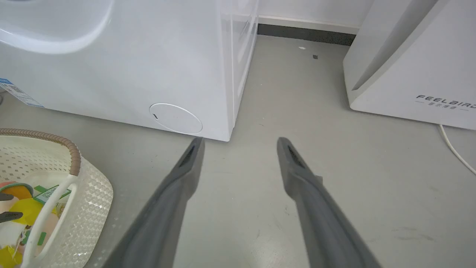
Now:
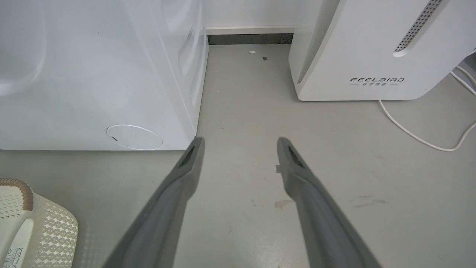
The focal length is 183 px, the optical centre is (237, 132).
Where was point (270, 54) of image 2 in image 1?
[322, 54]
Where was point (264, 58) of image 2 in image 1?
[315, 56]
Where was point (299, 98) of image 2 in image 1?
[351, 106]
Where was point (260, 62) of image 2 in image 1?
[310, 60]
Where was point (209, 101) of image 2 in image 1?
[251, 93]
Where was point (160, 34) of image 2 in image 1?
[230, 13]
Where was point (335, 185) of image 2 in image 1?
[378, 210]
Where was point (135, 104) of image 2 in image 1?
[187, 85]
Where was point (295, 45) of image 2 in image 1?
[355, 48]
